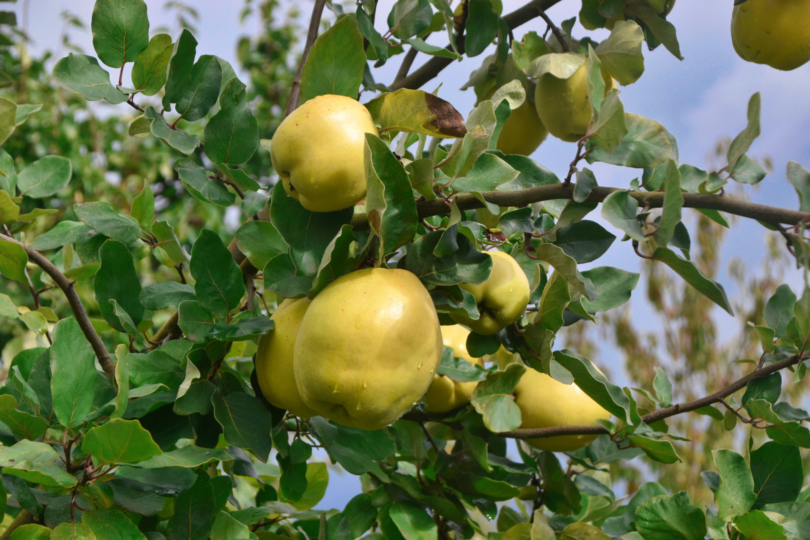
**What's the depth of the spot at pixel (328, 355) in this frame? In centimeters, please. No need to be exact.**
54

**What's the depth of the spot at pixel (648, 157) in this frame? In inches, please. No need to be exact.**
25

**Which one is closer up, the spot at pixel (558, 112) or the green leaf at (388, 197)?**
green leaf at (388, 197)

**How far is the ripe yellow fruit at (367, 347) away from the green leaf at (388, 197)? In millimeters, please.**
91

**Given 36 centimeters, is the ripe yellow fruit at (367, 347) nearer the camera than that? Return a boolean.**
false

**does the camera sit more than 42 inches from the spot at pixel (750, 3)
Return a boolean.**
false

